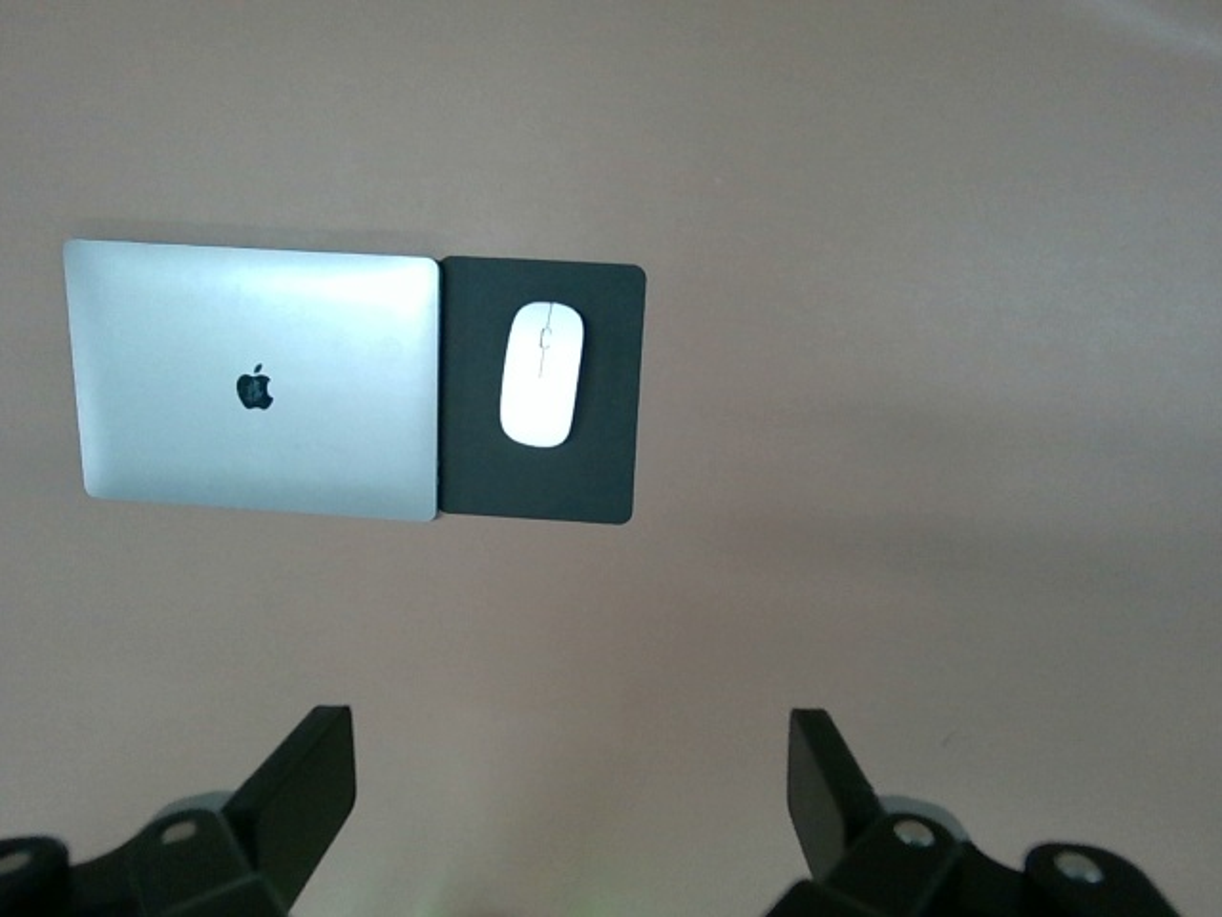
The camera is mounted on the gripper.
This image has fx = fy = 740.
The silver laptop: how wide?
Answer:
About 20.9 centimetres.
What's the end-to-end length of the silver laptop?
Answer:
About 30.5 centimetres.
